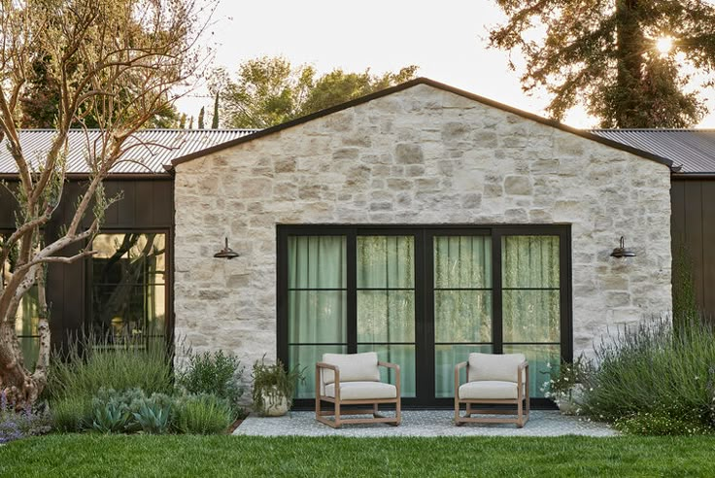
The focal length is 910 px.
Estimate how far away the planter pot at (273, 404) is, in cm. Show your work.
Edge pixels: (262, 406), (288, 406)
True size ≈ 27.7 cm
Size in pixels = 288 - 262 = 26 px
Depth = focal length × true size / size in pixels = 910 × 27.7 / 26 = 969.5 cm
